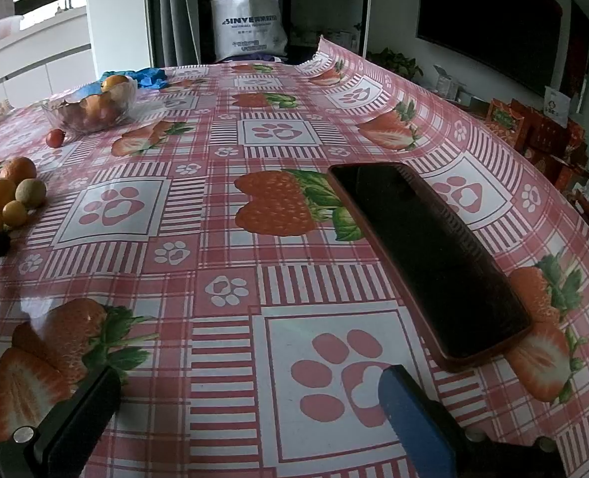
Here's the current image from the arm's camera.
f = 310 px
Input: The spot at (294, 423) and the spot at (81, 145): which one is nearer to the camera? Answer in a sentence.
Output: Comparing the spot at (294, 423) and the spot at (81, 145), the smaller distance from the camera belongs to the spot at (294, 423).
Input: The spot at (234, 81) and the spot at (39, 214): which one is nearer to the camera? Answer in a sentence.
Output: Comparing the spot at (234, 81) and the spot at (39, 214), the smaller distance from the camera belongs to the spot at (39, 214).
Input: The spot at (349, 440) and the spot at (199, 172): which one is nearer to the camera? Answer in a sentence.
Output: Comparing the spot at (349, 440) and the spot at (199, 172), the smaller distance from the camera belongs to the spot at (349, 440).
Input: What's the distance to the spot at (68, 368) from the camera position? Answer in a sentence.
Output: From the viewpoint of this photo, the spot at (68, 368) is 0.094 metres away.
